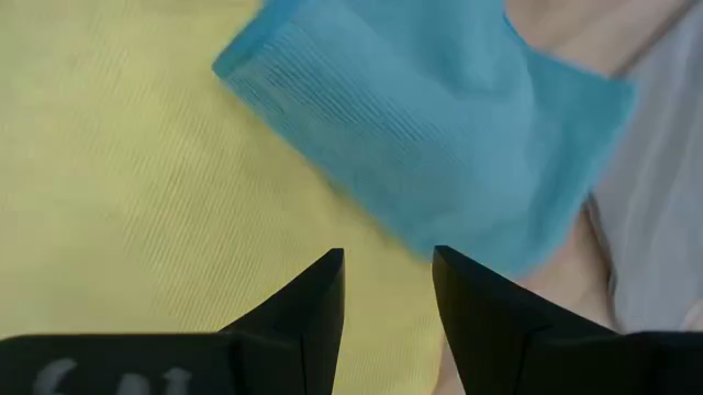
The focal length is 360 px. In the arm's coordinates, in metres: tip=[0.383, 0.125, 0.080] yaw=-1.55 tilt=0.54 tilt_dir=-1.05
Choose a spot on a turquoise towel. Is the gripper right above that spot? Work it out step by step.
Turquoise towel: pixel (459, 130)
Going straight down, the gripper lands at: (300, 225)
Error right in the picture: about 0.061 m
Error up in the picture: about 0.046 m
Picture right, in the arm's axes = (cos(yaw), sin(yaw)) = (cos(-1.55), sin(-1.55)) = (0.021, -1.000)
Picture up, in the arm's axes = (-sin(yaw), cos(yaw)) = (1.000, 0.021)
Move = error right * picture right + error up * picture up = 0.061 * (0.021, -1.000) + 0.046 * (1.000, 0.021) = (0.047, -0.060) m
Goal = tip + move = (0.383, 0.125) + (0.047, -0.060) = (0.430, 0.065) m
Distance to move = sqrt(0.047^2 + (-0.060)^2) = 0.076 m
Lined up (within 0.02 m)? 0.076 >= 0.02, so no
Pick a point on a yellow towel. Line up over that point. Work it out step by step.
Yellow towel: pixel (169, 213)
Going straight down, the gripper lands at: (300, 225)
Error right in the picture: about -0.059 m
Error up in the picture: about 0.009 m
Picture right, in the arm's axes = (cos(yaw), sin(yaw)) = (cos(-1.55), sin(-1.55)) = (0.021, -1.000)
Picture up, in the arm's axes = (-sin(yaw), cos(yaw)) = (1.000, 0.021)
Move = error right * picture right + error up * picture up = -0.059 * (0.021, -1.000) + 0.009 * (1.000, 0.021) = (0.008, 0.059) m
Goal = tip + move = (0.383, 0.125) + (0.008, 0.059) = (0.391, 0.184) m
Distance to move = sqrt(0.008^2 + 0.059^2) = 0.060 m
Lined up before the move (within 0.02 m)? 0.060 >= 0.02, so no
